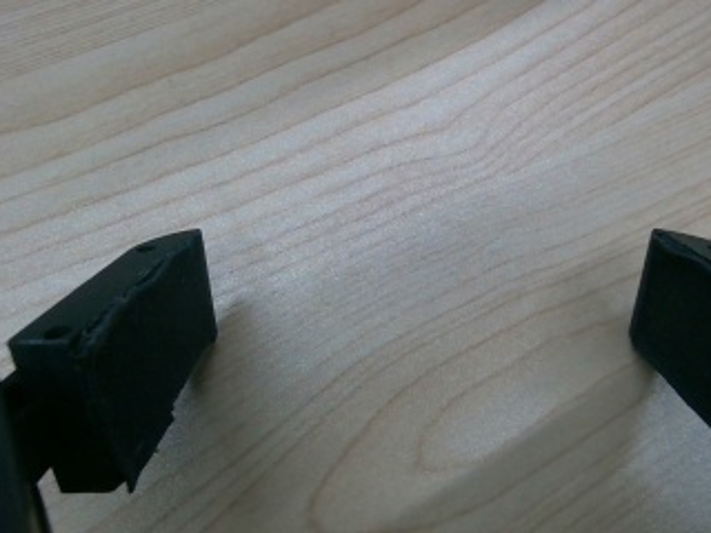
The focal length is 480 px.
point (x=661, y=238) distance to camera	80 mm
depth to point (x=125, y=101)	130 mm
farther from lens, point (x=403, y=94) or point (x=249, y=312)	point (x=403, y=94)
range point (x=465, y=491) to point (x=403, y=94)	96 mm
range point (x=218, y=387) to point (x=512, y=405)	60 mm
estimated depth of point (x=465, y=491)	90 mm
